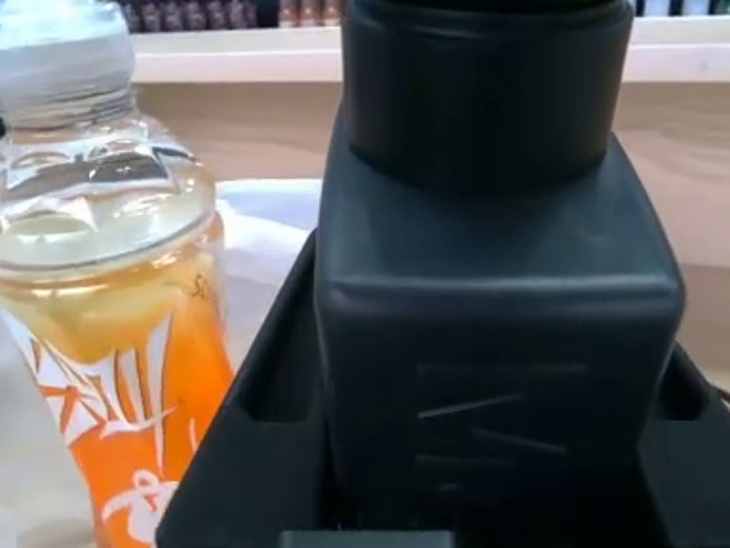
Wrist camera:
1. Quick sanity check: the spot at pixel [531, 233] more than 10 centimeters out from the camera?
No.
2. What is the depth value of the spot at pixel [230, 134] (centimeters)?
52.7 centimeters.
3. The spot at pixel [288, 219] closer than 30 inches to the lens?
Yes.
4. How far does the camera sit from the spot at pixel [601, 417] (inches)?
2.5 inches.
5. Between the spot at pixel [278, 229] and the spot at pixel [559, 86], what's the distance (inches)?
9.5 inches.
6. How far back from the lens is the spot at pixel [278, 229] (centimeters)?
29.4 centimeters.
